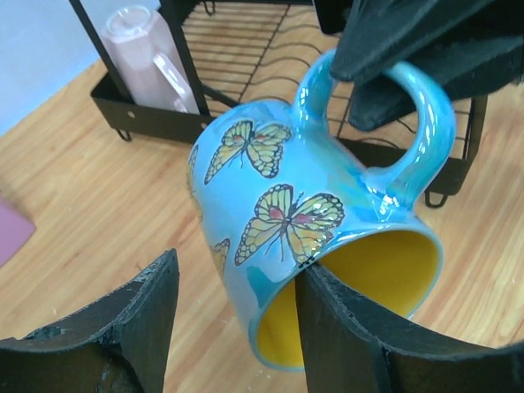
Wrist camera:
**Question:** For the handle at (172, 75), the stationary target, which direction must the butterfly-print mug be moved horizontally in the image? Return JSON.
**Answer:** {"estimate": "left"}

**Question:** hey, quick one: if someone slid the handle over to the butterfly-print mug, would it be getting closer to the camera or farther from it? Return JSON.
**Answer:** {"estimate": "closer"}

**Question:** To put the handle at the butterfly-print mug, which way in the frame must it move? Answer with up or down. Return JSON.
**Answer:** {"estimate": "down"}

